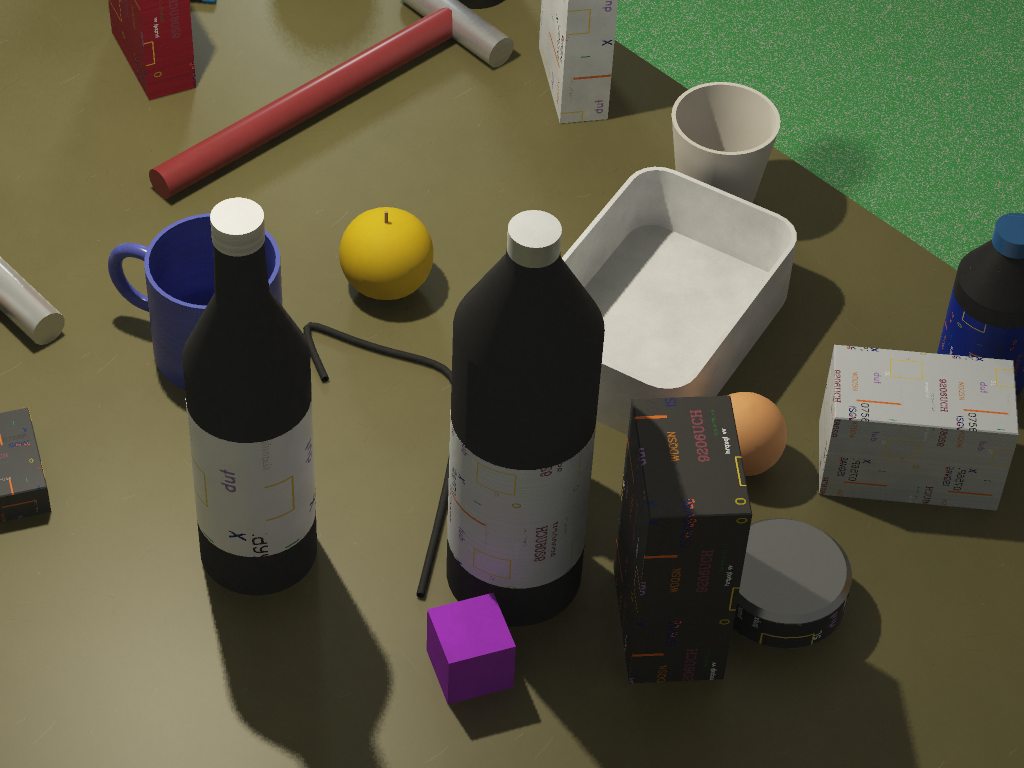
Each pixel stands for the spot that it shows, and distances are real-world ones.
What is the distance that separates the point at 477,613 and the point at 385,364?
259 millimetres

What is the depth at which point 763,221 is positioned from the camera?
174.0cm

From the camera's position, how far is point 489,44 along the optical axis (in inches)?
74.77

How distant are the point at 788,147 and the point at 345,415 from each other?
1.24m

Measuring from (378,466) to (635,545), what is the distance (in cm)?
23.8

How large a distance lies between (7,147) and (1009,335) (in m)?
0.76

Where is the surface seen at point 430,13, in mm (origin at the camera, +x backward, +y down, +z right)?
(-1933, -294, -65)

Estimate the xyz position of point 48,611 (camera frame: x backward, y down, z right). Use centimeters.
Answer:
(-154.7, 14.5, -29.5)

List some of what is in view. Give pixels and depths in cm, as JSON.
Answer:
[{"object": "hammer", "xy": [335, 89], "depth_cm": 186.2}]

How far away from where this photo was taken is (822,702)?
1.52 meters

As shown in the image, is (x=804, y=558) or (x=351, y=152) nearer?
(x=804, y=558)

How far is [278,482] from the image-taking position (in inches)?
58.47

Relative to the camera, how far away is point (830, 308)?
69.01 inches

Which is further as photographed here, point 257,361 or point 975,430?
point 975,430

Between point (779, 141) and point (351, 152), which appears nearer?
point (351, 152)

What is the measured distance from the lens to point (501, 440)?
1.42 meters

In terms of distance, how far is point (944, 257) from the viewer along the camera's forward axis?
8.781 ft

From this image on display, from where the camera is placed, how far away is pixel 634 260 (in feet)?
5.82
